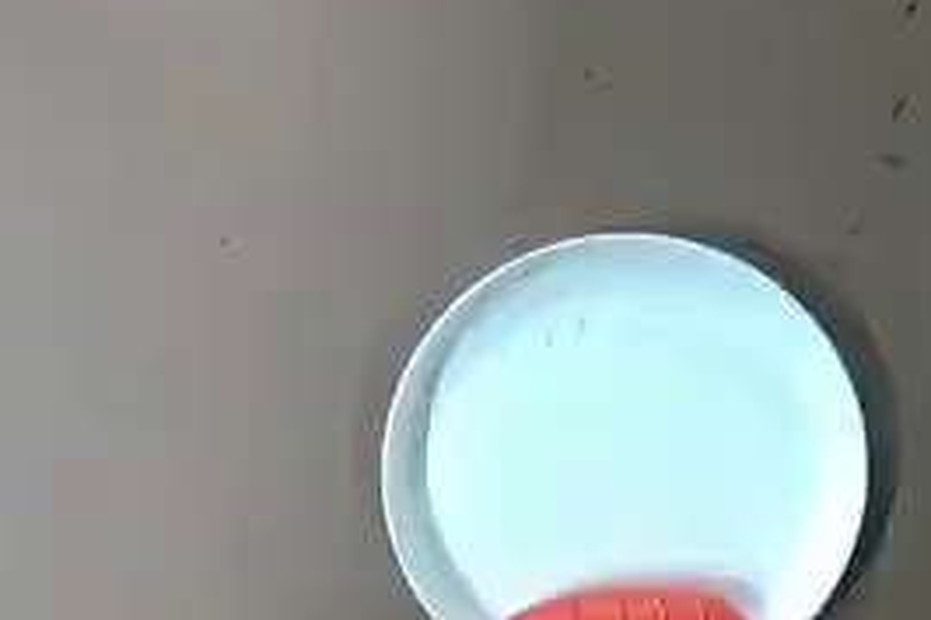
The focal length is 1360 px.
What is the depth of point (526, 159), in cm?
52.3
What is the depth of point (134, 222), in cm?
53.8
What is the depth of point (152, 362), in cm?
54.5
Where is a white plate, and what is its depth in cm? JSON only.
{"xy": [624, 404], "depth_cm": 52.8}
